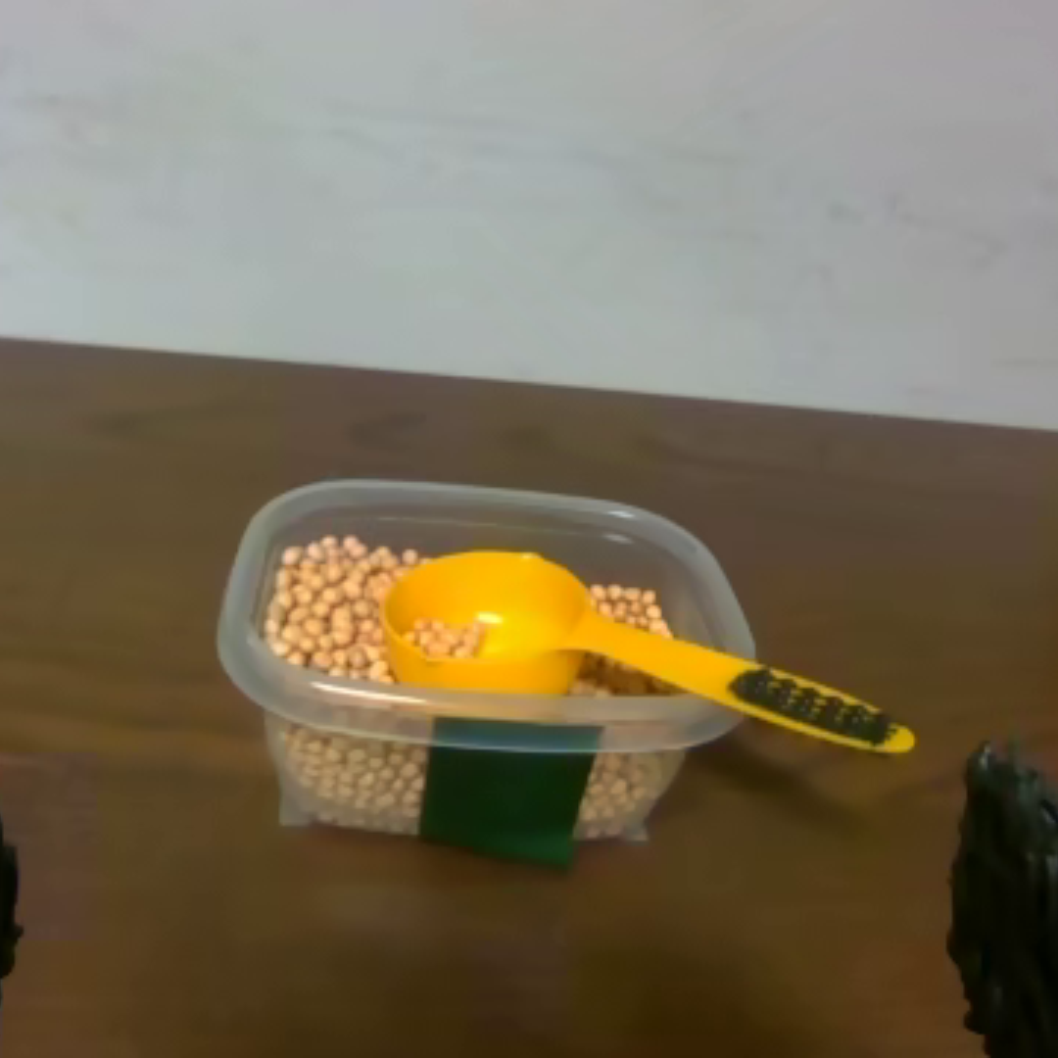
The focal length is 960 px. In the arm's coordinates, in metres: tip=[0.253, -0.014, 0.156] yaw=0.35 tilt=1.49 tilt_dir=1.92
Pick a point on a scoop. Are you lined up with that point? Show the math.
Scoop: pixel (509, 589)
Going straight down, the gripper lands: below the image
Error right in the image: about 0.023 m
Error up in the image: about 0.208 m
Image right, in the arm's axes = (cos(yaw), sin(yaw)) = (cos(0.35), sin(0.35)) = (0.939, 0.343)
Image up, in the arm's axes = (-sin(yaw), cos(yaw)) = (-0.343, 0.939)
Move = error right * image right + error up * image up = 0.023 * (0.939, 0.343) + 0.208 * (-0.343, 0.939) = (-0.050, 0.203) m
Target = tip + move = (0.253, -0.014) + (-0.050, 0.203) = (0.203, 0.189) m
Length of the move = sqrt((-0.050)^2 + 0.203^2) = 0.209 m
Lined up (within 0.02 m)? 0.209 >= 0.02, so no
